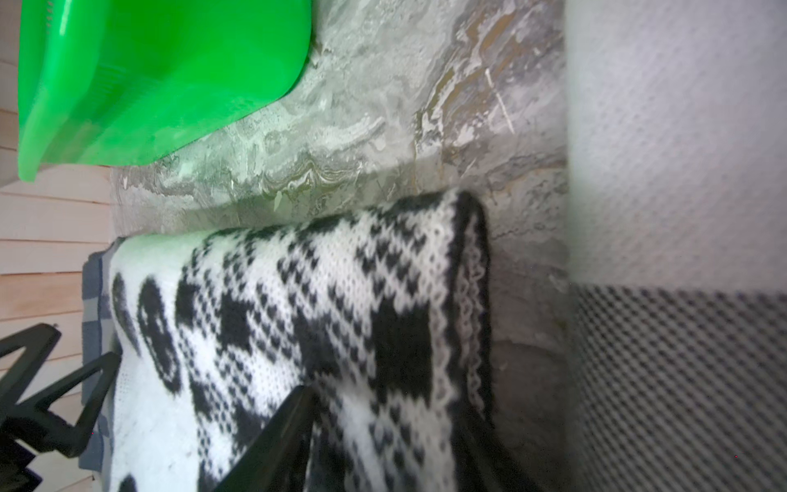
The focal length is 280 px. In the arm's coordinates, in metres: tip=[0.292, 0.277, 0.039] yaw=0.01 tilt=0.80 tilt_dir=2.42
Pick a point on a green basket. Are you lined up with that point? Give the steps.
Green basket: pixel (140, 74)
Going straight down, the gripper lands at: (381, 400)
Offset right in the image ≈ -0.095 m
Offset up in the image ≈ 0.119 m
Image right, in the arm's axes = (cos(yaw), sin(yaw)) = (cos(0.01), sin(0.01)) = (1.000, 0.010)
Image up, in the arm's axes = (-sin(yaw), cos(yaw)) = (-0.010, 1.000)
Move = offset right × image right + offset up × image up = -0.095 × (1.000, 0.010) + 0.119 × (-0.010, 1.000) = (-0.096, 0.118) m
New position = tip + move = (0.292, 0.277) + (-0.096, 0.118) = (0.196, 0.395) m
Length of the move = √((-0.096)² + 0.118²) = 0.152 m
Lined up (within 0.02 m)? 0.152 ≥ 0.02, so no
